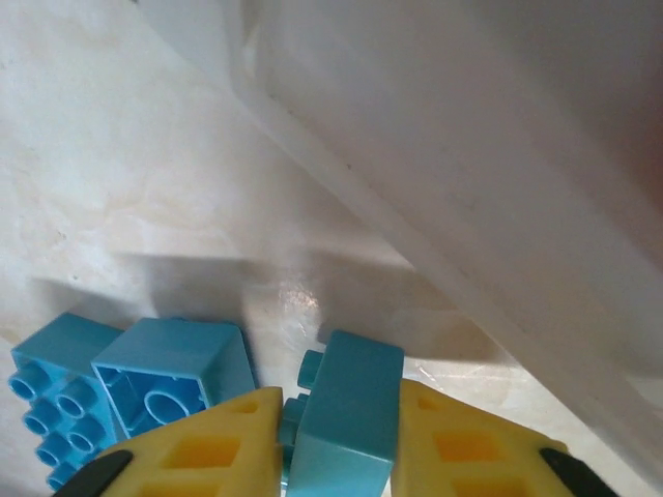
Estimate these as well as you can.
If you stretched a string from the white container wall at pixel column 466, row 208 straight to the surface at column 520, row 420, how long would it be? Reply in plain English. Around 59 mm.
Taking 58 mm as the threshold, is the surface at column 641, row 310 beyond it from the camera? Write 1 for yes and 0 for no. 1
What depth does the camera see the blue lego at pixel column 353, row 399 at? Reply in plain English. I'd estimate 84 mm.
What depth would a depth sensor at the camera report for the surface at column 249, row 16? Reply in plain English. Approximately 76 mm.
How far off is the white container wall at pixel column 466, row 208 from whoever took this picture? Reply in plain English. Looks like 81 mm.
What distance is the surface at column 429, row 231 from the camera at? Reply in plain English. Depth: 86 mm.
